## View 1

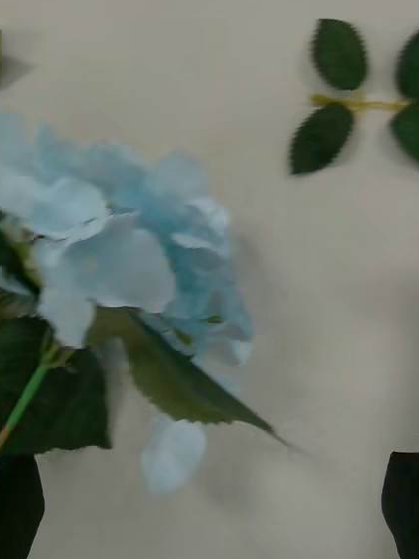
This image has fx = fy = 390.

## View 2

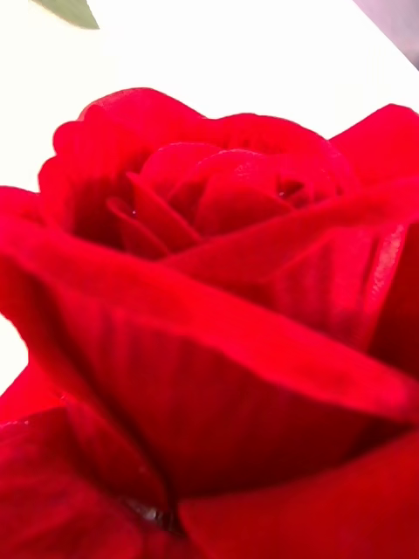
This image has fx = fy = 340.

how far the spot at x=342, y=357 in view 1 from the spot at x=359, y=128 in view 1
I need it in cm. 12.7 centimetres.
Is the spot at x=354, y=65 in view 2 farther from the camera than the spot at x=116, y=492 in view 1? Yes.
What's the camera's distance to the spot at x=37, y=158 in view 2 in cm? 18.1 centimetres.
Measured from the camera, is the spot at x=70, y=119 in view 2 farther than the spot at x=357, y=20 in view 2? No.
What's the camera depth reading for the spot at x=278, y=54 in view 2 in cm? 24.1 centimetres.
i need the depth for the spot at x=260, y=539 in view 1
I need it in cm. 20.4 centimetres.
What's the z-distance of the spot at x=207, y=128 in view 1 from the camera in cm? 24.6 centimetres.
